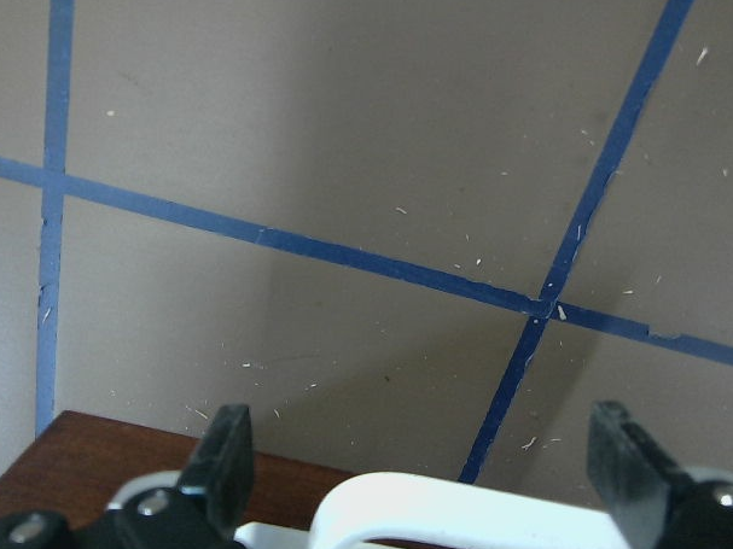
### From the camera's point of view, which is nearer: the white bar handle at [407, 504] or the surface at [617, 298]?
The white bar handle at [407, 504]

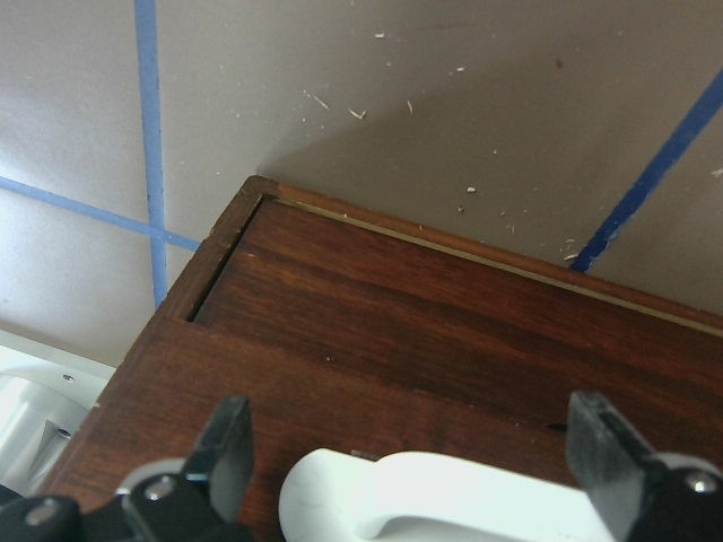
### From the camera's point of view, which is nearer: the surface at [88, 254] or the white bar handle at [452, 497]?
The white bar handle at [452, 497]

